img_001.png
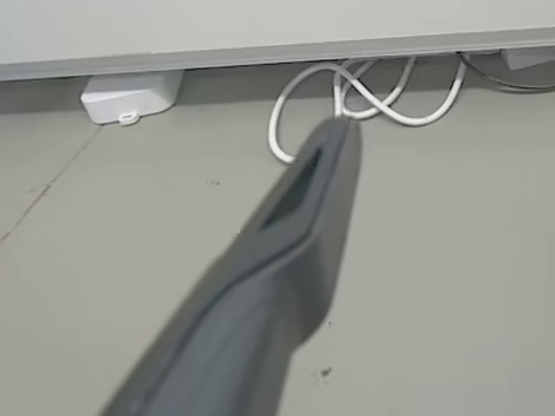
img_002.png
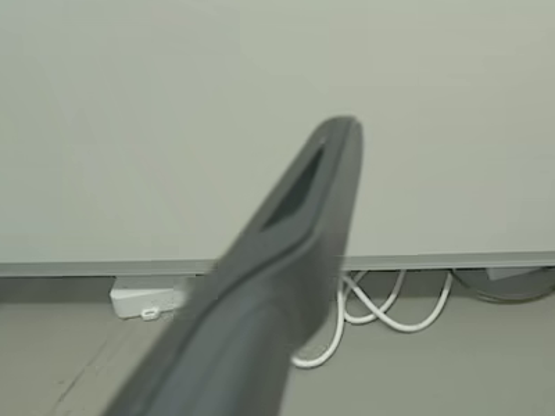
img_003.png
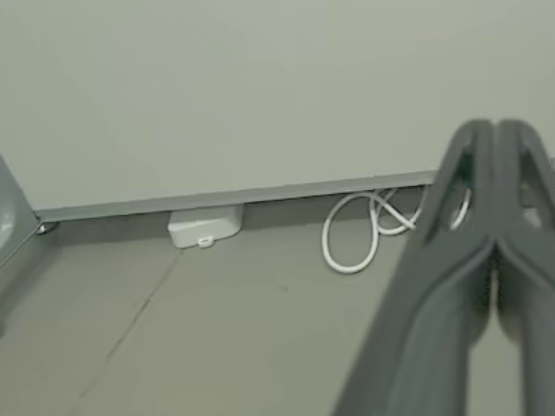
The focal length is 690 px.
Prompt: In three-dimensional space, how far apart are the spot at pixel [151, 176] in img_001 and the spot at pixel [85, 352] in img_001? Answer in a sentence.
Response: Measured in 3D, the distance from the spot at pixel [151, 176] in img_001 to the spot at pixel [85, 352] in img_001 is 0.199 m.

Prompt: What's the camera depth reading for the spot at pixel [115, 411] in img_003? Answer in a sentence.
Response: Relative to the camera, the spot at pixel [115, 411] in img_003 sits at a depth of 0.842 m.

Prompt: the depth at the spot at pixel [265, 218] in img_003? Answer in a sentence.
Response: The spot at pixel [265, 218] in img_003 has a depth from the camera of 1.050 m.

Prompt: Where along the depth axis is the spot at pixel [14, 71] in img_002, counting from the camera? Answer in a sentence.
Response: In camera coordinates, the spot at pixel [14, 71] in img_002 has a depth of 0.821 m.

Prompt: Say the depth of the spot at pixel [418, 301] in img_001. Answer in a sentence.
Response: The spot at pixel [418, 301] in img_001 is at a depth of 0.524 m.

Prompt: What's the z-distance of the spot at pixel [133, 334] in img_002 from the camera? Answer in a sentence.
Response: Along the camera's viewing axis, the spot at pixel [133, 334] in img_002 is 0.938 m out.

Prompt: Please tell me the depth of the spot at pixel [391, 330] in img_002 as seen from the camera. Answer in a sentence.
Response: The photo places the spot at pixel [391, 330] in img_002 at a depth of 0.822 m.

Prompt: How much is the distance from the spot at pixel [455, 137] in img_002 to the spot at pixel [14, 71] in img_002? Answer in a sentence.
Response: From the spot at pixel [455, 137] in img_002 to the spot at pixel [14, 71] in img_002 it is 0.470 m.

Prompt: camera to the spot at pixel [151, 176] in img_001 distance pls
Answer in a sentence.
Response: The estimated depth of the spot at pixel [151, 176] in img_001 from the camera is 0.744 m.

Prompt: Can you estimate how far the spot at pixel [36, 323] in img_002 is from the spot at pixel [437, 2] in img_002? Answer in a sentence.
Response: Measured in 3D, the distance from the spot at pixel [437, 2] in img_002 to the spot at pixel [36, 323] in img_002 is 0.665 m.

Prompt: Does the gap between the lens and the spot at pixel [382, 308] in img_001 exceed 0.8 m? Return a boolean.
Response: false

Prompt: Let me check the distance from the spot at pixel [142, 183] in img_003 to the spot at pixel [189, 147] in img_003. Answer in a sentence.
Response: The direct distance between the spot at pixel [142, 183] in img_003 and the spot at pixel [189, 147] in img_003 works out to 0.097 m.

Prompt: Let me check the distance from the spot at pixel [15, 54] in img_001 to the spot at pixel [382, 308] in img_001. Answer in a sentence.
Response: distance from the spot at pixel [15, 54] in img_001 to the spot at pixel [382, 308] in img_001 is roughly 0.512 m

